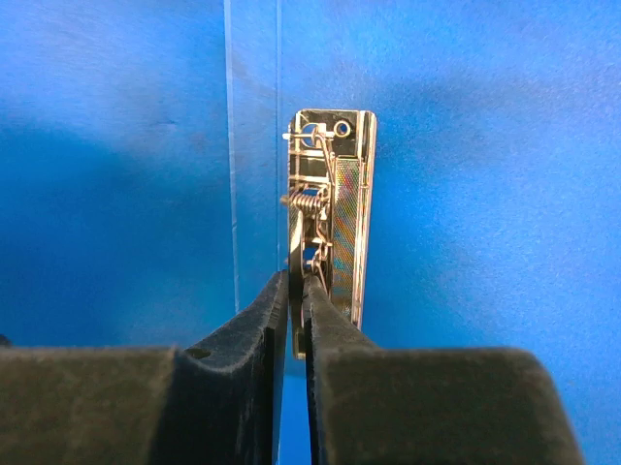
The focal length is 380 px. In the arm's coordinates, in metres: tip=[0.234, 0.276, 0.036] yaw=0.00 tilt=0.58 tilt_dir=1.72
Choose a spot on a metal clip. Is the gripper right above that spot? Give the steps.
Metal clip: at (331, 140)
Going straight down, the gripper lands at: (306, 264)
Error right in the picture ≈ 0.013 m
Error up in the picture ≈ 0.055 m
Picture right, in the arm's axes = (cos(yaw), sin(yaw)) = (cos(0.00), sin(0.00)) = (1.000, 0.000)
Picture up, in the arm's axes = (-sin(yaw), cos(yaw)) = (0.000, 1.000)
Move = error right * picture right + error up * picture up = 0.013 * (1.000, 0.000) + 0.055 * (0.000, 1.000) = (0.013, 0.055) m
Goal = tip + move = (0.234, 0.276) + (0.013, 0.055) = (0.247, 0.331) m
Length of the move = sqrt(0.013^2 + 0.055^2) = 0.057 m
Lined up (within 0.02 m)? 0.057 >= 0.02, so no
